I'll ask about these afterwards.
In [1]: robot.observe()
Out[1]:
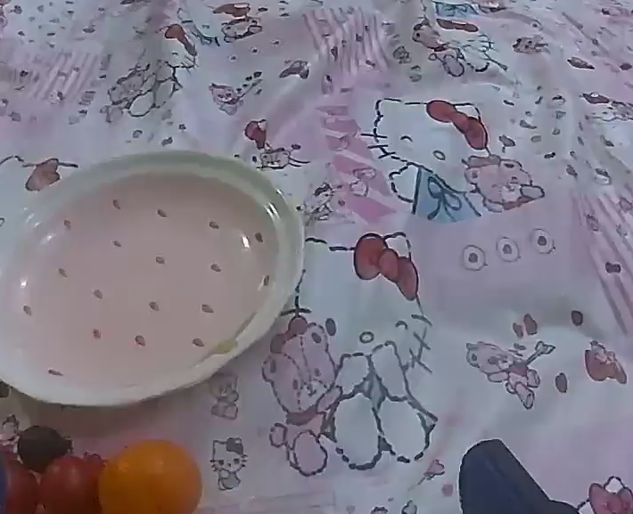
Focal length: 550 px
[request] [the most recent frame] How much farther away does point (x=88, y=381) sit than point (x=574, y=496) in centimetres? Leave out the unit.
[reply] 4.9
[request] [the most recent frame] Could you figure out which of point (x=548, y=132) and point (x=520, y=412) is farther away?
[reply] point (x=548, y=132)
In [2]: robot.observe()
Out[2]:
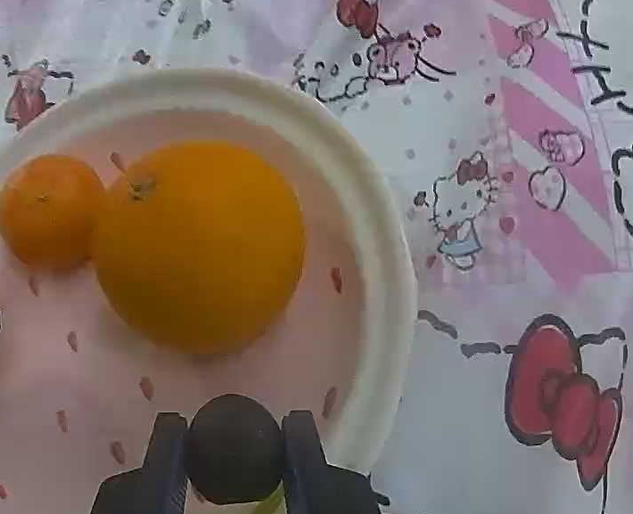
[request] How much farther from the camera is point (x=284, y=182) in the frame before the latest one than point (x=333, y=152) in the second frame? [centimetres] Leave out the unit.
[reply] 20.8
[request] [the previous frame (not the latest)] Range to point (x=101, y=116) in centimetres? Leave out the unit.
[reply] 44.2
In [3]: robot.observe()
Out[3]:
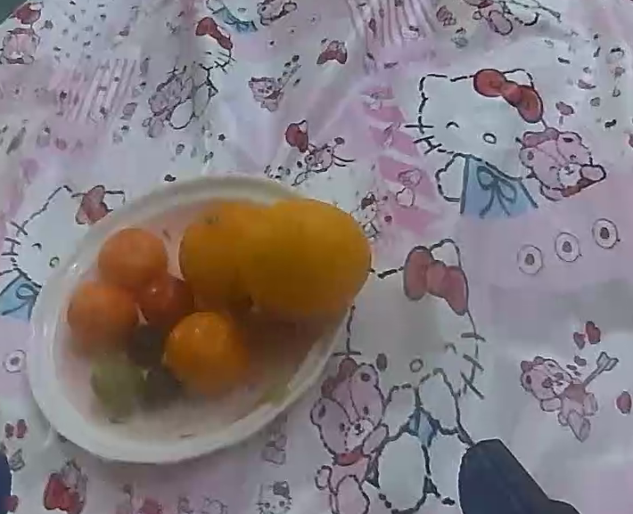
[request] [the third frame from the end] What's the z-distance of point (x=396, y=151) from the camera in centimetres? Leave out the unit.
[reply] 36.6
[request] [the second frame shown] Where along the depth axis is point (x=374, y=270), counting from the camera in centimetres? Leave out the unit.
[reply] 15.2
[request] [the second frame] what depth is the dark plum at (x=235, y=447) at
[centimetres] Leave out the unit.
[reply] 10.5
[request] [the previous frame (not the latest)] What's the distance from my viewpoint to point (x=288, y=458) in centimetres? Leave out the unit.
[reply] 10.1
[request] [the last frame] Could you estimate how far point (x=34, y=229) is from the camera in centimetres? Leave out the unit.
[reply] 39.1
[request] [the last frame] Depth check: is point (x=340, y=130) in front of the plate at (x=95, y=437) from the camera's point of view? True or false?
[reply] False
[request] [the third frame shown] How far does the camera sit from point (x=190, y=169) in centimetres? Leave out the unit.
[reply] 39.5
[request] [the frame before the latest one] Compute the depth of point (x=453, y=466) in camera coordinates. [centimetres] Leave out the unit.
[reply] 13.2
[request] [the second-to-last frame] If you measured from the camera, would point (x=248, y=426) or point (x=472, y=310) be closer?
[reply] point (x=248, y=426)
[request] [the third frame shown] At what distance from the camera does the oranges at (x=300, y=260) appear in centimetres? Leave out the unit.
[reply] 24.3
